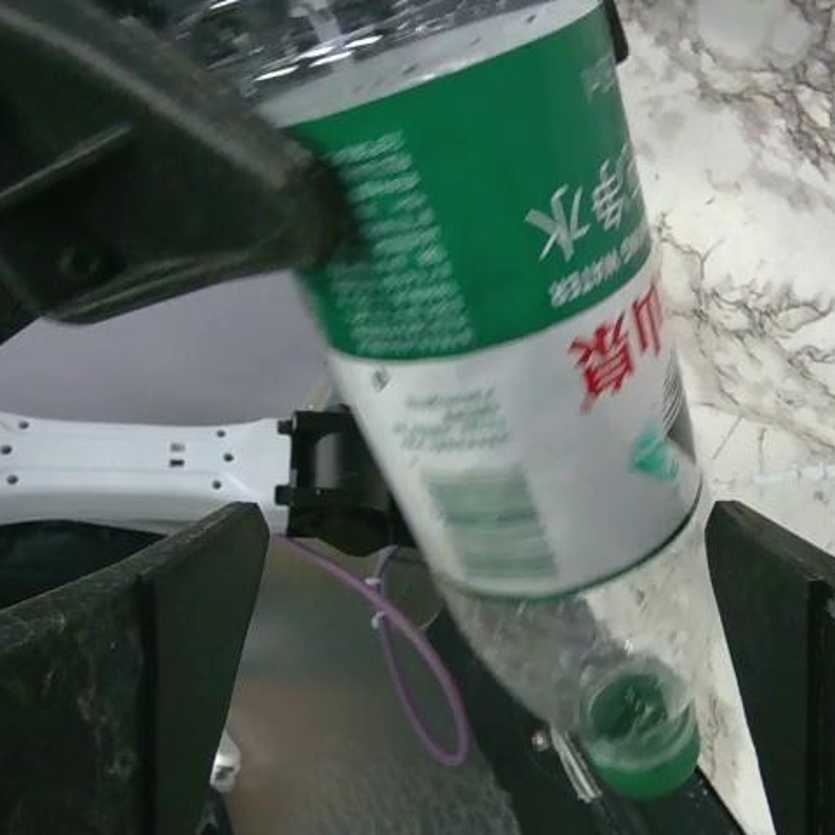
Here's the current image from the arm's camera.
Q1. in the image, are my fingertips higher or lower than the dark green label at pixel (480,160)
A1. Lower.

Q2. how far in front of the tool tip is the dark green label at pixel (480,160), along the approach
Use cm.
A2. Around 0.7cm.

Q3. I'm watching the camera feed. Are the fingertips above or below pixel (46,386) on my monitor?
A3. Below.

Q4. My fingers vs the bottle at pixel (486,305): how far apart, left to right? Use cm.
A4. Right: 0.3cm.

